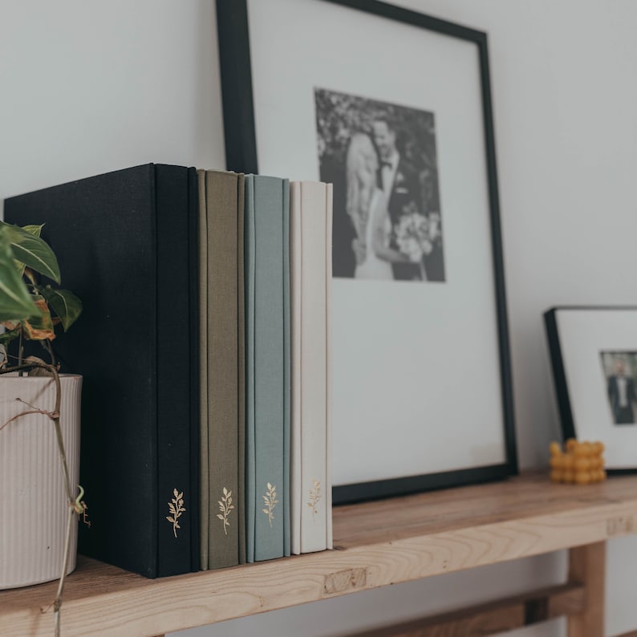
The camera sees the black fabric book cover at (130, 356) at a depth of 41.5 inches.
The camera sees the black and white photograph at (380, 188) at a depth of 56.6 inches.
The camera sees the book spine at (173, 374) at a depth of 41.1 inches.
